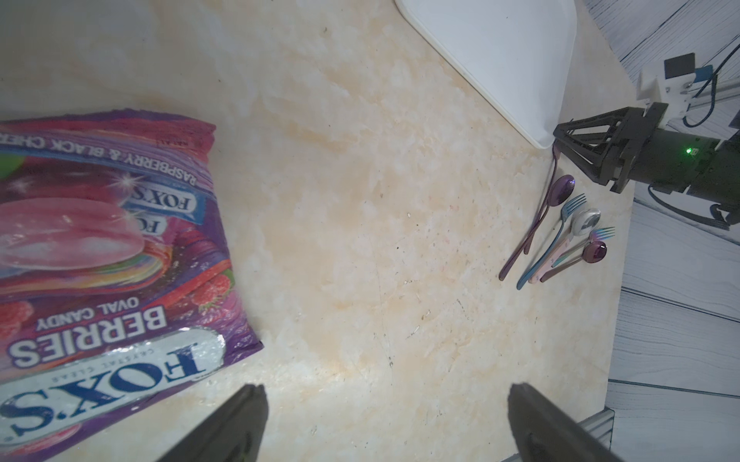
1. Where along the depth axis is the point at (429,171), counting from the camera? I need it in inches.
10.8
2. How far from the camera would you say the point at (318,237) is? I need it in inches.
8.4
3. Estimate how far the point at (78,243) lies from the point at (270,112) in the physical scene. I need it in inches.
5.1
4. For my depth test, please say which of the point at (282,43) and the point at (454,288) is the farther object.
point at (454,288)
